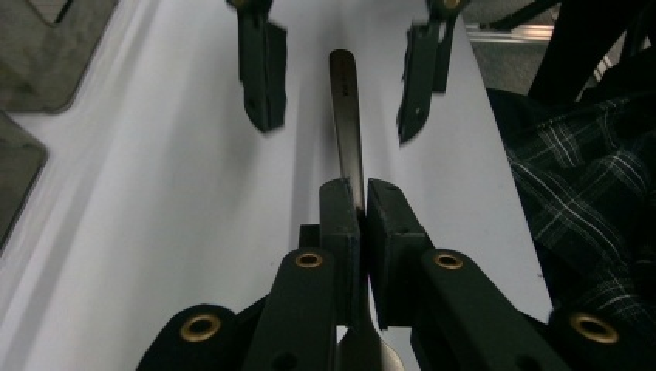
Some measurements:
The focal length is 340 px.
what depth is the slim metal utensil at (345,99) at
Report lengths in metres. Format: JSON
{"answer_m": 0.129}

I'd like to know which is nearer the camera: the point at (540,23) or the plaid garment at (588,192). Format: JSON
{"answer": "plaid garment at (588,192)"}

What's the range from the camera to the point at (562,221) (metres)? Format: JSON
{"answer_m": 0.231}

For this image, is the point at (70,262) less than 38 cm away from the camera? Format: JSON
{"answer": true}

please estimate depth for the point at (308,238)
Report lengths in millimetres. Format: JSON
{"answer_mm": 86}

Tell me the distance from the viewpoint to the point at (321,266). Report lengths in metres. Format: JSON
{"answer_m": 0.069}

